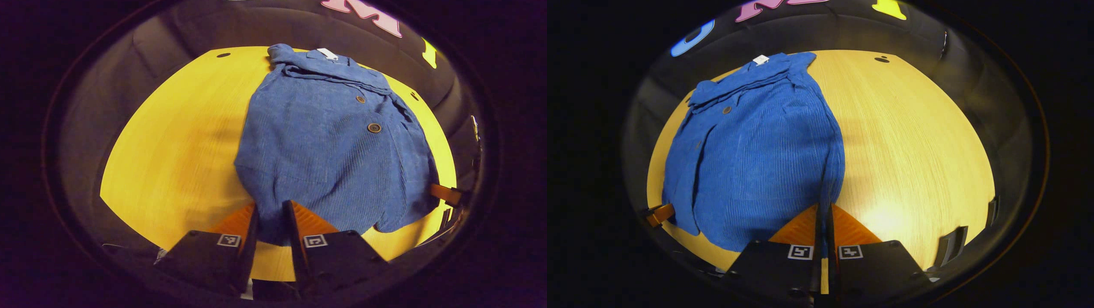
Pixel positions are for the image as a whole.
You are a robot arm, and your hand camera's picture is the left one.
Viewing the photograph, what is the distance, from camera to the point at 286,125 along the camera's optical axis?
0.212 meters

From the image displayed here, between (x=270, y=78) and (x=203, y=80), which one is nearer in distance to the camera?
(x=270, y=78)

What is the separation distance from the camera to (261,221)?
5.30 inches

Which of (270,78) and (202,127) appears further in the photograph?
(270,78)

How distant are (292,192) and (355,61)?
0.613 meters

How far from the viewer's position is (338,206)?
14.5 cm

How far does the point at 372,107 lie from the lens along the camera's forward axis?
0.847 feet

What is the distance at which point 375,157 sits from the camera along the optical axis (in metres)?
0.163

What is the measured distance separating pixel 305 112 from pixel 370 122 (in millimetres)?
120

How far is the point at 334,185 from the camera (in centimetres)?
16.1

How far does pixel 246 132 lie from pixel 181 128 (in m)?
0.140

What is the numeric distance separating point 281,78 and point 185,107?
23.4 centimetres

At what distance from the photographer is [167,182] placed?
17.4 cm

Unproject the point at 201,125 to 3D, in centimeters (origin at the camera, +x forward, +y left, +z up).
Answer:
(22.6, 13.0, 5.7)

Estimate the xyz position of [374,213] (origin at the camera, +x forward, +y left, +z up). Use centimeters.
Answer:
(13.0, -12.9, -8.5)

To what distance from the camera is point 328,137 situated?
7.85 inches

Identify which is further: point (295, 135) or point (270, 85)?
point (270, 85)
